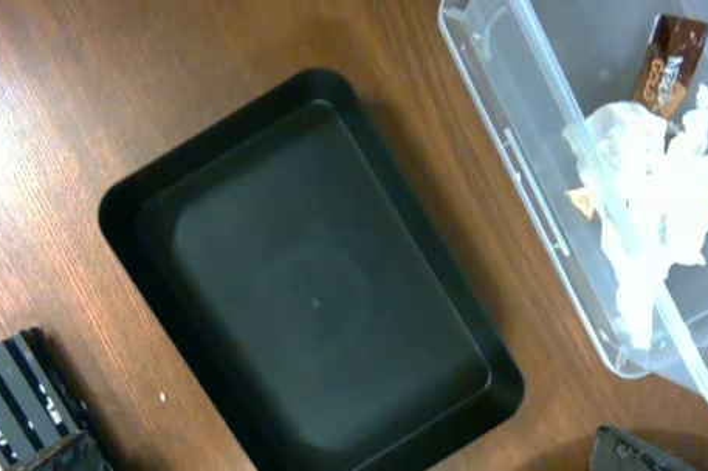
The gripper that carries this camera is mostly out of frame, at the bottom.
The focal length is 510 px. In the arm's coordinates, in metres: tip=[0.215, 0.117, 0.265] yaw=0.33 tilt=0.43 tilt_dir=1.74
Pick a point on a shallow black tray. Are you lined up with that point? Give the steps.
Shallow black tray: pixel (267, 230)
Where the gripper would land: (321, 313)
Gap right in the image: about -0.040 m
Gap up in the image: about 0.060 m
Image right, in the arm's axes = (cos(yaw), sin(yaw)) = (cos(0.33), sin(0.33)) = (0.946, 0.324)
Image up, in the arm's axes = (-sin(yaw), cos(yaw)) = (-0.324, 0.946)
Move = gap right * image right + gap up * image up = -0.040 * (0.946, 0.324) + 0.060 * (-0.324, 0.946) = (-0.057, 0.044) m
Goal = tip + move = (0.215, 0.117) + (-0.057, 0.044) = (0.158, 0.161) m
Distance to move = sqrt((-0.057)^2 + 0.044^2) = 0.072 m
Lined up (within 0.02 m)? 0.072 >= 0.02, so no
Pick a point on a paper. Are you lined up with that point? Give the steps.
Paper: pixel (666, 180)
Where the gripper would land: (321, 313)
Gap right in the image: about 0.233 m
Gap up in the image: about 0.096 m
Image right, in the arm's axes = (cos(yaw), sin(yaw)) = (cos(0.33), sin(0.33)) = (0.946, 0.324)
Image up, in the arm's axes = (-sin(yaw), cos(yaw)) = (-0.324, 0.946)
Move = gap right * image right + gap up * image up = 0.233 * (0.946, 0.324) + 0.096 * (-0.324, 0.946) = (0.189, 0.166) m
Goal = tip + move = (0.215, 0.117) + (0.189, 0.166) = (0.404, 0.283) m
Distance to move = sqrt(0.189^2 + 0.166^2) = 0.252 m
Lined up (within 0.02 m)? 0.252 >= 0.02, so no
